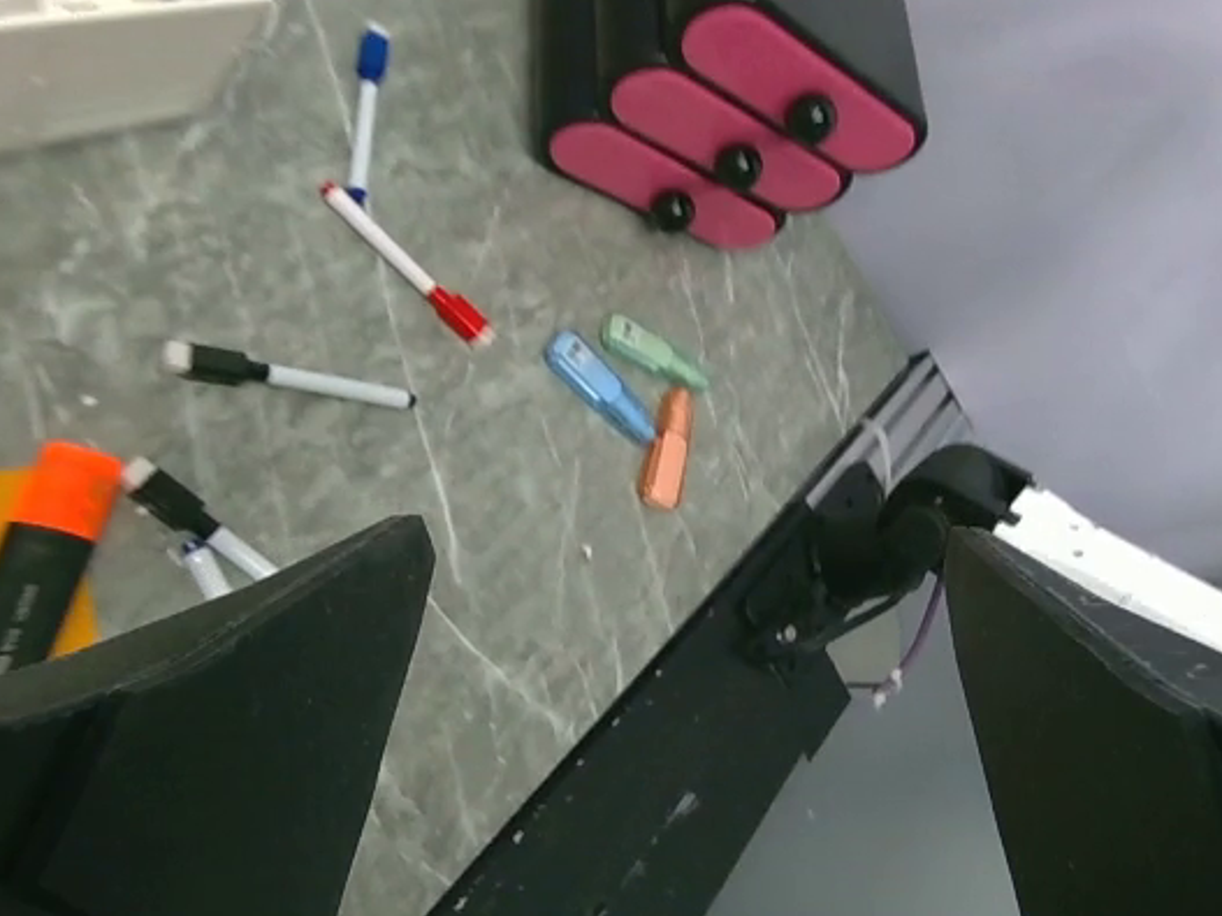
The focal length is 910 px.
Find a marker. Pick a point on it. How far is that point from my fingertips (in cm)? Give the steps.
Where the fingertips would meet: at (684, 543), depth ≈ 14.9 cm
Marker: at (462, 318), depth ≈ 47.9 cm
Forward = object depth - fingertip depth = 47.9 - 14.9 = 33.0 cm
Right of the fingertips ≈ -13.0 cm
Down from the fingertips ≈ -7.9 cm
Total distance = sqrt(forward^2 + right^2 + down^2) = sqrt(33.0^2 + (-13.0)^2 + (-7.9)^2) = 36.3 cm
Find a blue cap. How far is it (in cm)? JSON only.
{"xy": [376, 40], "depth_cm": 48.8}
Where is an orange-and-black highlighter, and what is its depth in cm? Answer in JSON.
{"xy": [61, 511], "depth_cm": 32.2}
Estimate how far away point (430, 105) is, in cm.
51.8
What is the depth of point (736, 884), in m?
0.51
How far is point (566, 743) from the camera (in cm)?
46.4
